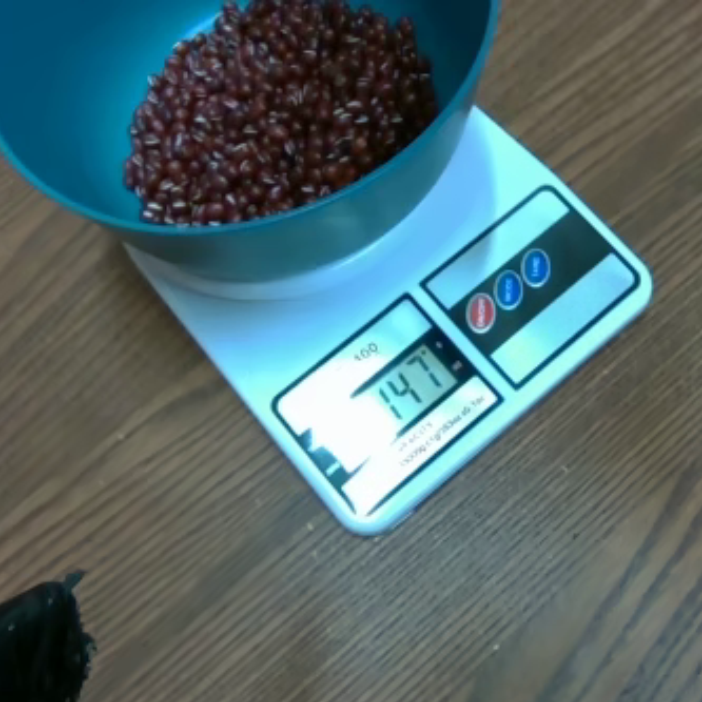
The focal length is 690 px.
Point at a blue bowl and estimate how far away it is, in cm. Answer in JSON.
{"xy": [68, 55], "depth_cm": 24.9}
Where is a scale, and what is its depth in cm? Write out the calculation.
Pixel: (386, 355)
Edge pixels: (243, 402), (540, 165)
Span in the image = sqrt((540 - 243)^2 + (402 - 165)^2) = 380 px
Real span ≈ 15.0 cm
Distance = focal length * real span / span in the image = 690 * 15.0 / 380 = 27.2 cm
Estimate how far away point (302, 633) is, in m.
0.244
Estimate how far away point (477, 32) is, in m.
0.214
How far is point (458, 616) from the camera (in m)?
0.242
